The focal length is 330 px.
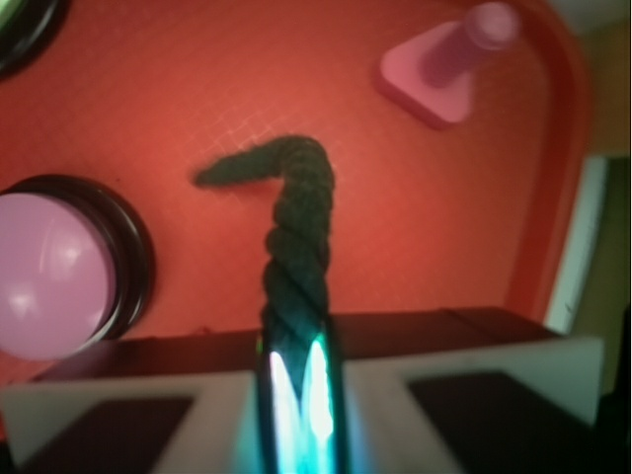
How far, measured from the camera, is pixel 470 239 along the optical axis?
18.4 centimetres

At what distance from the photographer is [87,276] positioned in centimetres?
12.8

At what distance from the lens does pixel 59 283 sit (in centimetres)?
12.5

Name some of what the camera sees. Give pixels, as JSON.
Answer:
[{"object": "rope", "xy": [294, 247]}]

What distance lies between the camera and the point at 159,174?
15.8 cm

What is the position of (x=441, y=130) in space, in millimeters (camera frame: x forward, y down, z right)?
(172, -60, 76)

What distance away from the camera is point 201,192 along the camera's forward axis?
16.2 cm

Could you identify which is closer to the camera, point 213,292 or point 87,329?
point 87,329

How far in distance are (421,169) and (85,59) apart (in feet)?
0.58

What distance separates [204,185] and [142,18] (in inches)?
3.35

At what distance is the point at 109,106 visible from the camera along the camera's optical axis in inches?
5.93

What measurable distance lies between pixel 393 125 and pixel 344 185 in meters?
0.04

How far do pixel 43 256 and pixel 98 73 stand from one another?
0.09m

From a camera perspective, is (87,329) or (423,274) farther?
(423,274)

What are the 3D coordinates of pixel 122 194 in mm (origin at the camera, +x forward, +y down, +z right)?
(158, -24, -87)

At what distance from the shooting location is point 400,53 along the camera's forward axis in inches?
6.14

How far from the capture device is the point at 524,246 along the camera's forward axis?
18.3cm
